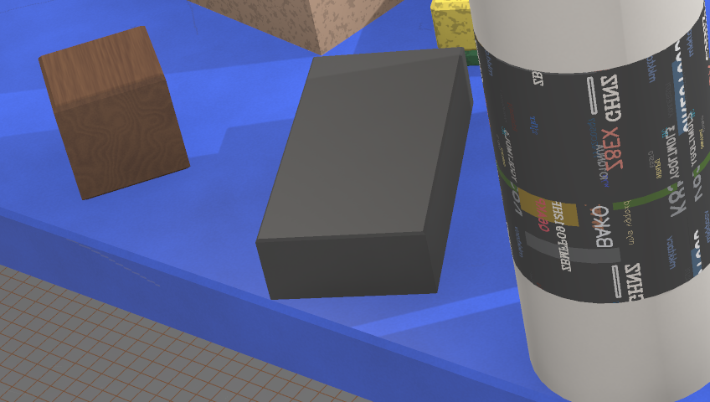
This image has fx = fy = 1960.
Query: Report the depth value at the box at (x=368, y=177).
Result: about 24.6 inches
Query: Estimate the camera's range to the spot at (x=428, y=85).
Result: about 26.0 inches
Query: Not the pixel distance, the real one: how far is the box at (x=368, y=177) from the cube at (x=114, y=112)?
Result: about 4.0 inches
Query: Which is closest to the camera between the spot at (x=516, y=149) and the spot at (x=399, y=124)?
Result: the spot at (x=516, y=149)
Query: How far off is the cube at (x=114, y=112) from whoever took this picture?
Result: about 26.4 inches
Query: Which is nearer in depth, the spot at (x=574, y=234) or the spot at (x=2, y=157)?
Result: the spot at (x=574, y=234)
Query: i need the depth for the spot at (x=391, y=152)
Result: about 24.9 inches
